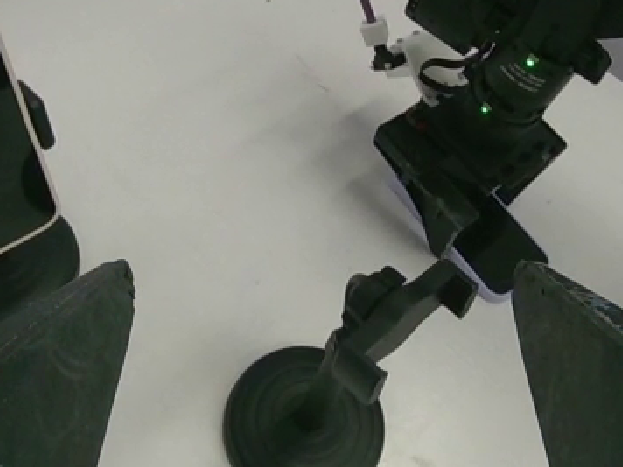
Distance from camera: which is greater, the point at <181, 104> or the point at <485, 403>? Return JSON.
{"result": "point at <181, 104>"}
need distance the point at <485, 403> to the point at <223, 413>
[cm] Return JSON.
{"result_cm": 19.7}
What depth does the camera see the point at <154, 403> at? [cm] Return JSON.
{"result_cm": 48.1}
